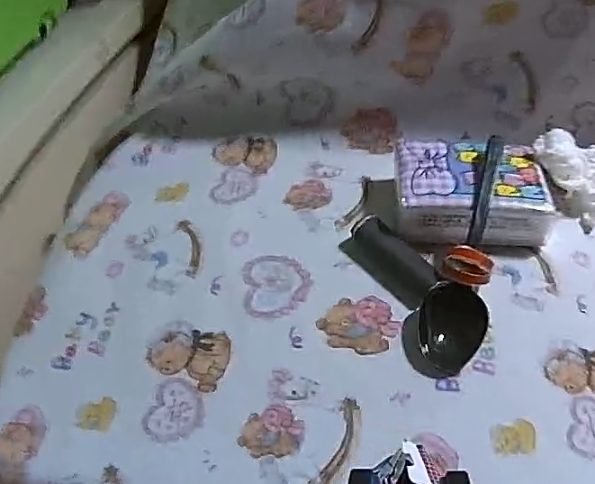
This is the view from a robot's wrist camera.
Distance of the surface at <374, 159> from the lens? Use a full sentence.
The surface at <374, 159> has a depth from the camera of 304 millimetres.
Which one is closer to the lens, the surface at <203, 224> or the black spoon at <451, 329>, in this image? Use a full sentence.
Of the two, the surface at <203, 224> and the black spoon at <451, 329>, the one nearest the camera is the black spoon at <451, 329>.
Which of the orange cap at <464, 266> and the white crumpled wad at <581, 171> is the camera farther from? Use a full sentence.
Checking the orange cap at <464, 266> against the white crumpled wad at <581, 171>, the farther from the camera turns out to be the white crumpled wad.
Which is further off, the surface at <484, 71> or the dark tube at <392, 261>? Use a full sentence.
Comparing how far the surface at <484, 71> and the dark tube at <392, 261> are from the camera, the farther is the surface at <484, 71>.
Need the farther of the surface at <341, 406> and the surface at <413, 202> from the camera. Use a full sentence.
Between the surface at <341, 406> and the surface at <413, 202>, the more distant from the lens is the surface at <413, 202>.
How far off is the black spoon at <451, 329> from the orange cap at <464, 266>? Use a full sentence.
The distance of the orange cap at <464, 266> from the black spoon at <451, 329> is about 28 millimetres.
